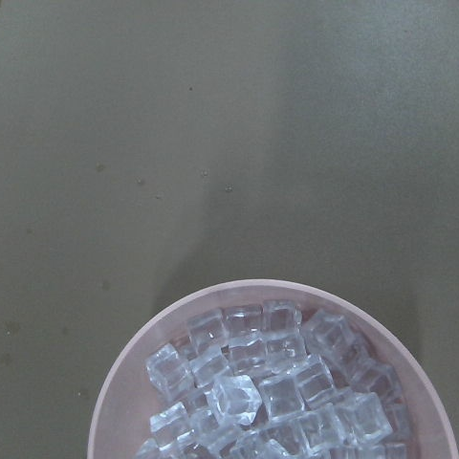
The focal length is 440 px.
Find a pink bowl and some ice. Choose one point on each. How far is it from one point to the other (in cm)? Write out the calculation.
Pink bowl: pixel (126, 404), depth: about 28.1 cm
Ice: pixel (168, 372), depth: about 28.3 cm
Gap across the image: about 3.3 cm
Depth gap = 28.3 - 28.1 = 0.2 cm
Distance = sqrt(gap across the image^2 + depth gap^2) = sqrt(3.3^2 + 0.2^2) = 3.3 cm
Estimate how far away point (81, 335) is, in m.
0.369
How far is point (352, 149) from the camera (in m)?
0.343
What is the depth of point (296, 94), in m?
0.357
